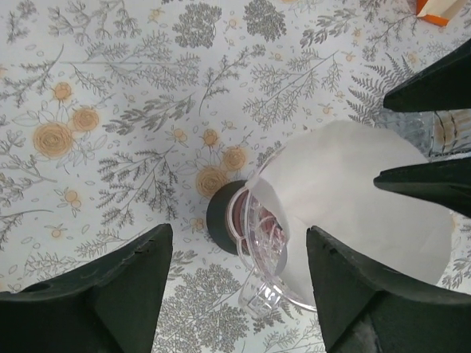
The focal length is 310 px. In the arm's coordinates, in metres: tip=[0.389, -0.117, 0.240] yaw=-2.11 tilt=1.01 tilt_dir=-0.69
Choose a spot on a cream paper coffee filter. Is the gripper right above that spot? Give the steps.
Cream paper coffee filter: at (317, 184)
Where the gripper would land: (195, 230)
Offset right in the image ≈ 0.046 m
Offset up in the image ≈ 0.026 m
Image right, in the arm's axes = (cos(yaw), sin(yaw)) = (cos(-2.11), sin(-2.11)) = (-0.513, -0.858)
Image up, in the arm's axes = (-sin(yaw), cos(yaw)) = (0.858, -0.513)
Move = offset right × image right + offset up × image up = 0.046 × (-0.513, -0.858) + 0.026 × (0.858, -0.513) = (-0.001, -0.053) m
New position = tip + move = (0.389, -0.117) + (-0.001, -0.053) = (0.388, -0.170) m
Length of the move = √((-0.001)² + (-0.053)²) = 0.053 m
Lined up (within 0.02 m)? 0.053 ≥ 0.02, so no
